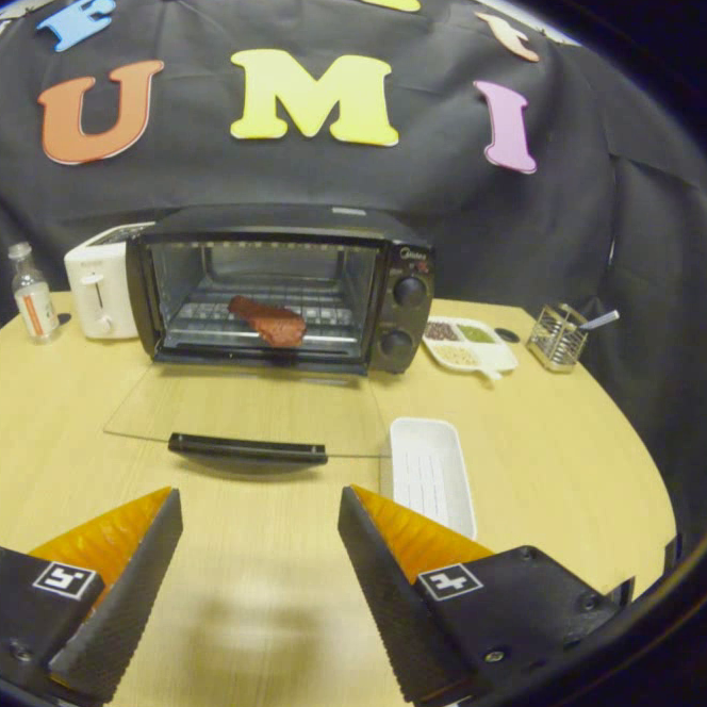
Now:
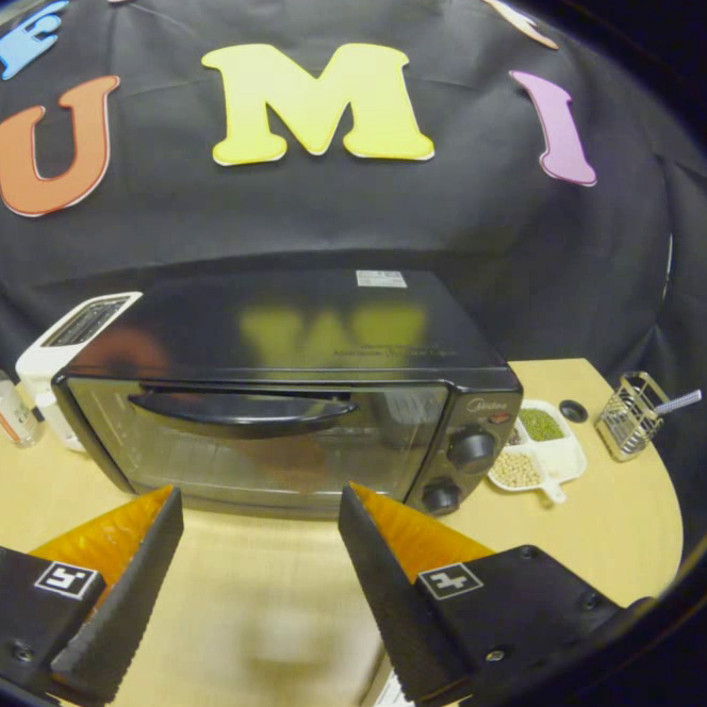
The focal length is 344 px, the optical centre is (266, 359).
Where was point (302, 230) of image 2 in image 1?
[291, 189]
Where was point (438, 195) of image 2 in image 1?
[398, 171]
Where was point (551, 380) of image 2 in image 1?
[488, 316]
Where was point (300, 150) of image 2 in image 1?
[297, 132]
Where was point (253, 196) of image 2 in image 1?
[257, 162]
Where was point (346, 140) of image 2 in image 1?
[332, 127]
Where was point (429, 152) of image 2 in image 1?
[394, 140]
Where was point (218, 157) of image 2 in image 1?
[234, 131]
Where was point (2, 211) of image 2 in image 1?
[41, 158]
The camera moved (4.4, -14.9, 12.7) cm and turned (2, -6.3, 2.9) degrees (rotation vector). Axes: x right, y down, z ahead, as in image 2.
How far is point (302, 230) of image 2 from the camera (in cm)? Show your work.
Match in image 1: (291, 189)
Lens distortion: too large to triangulate
Estimated depth: about 49.8 cm
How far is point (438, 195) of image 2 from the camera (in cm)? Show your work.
Match in image 1: (398, 171)
Lens distortion: too large to triangulate
Estimated depth: about 43.7 cm
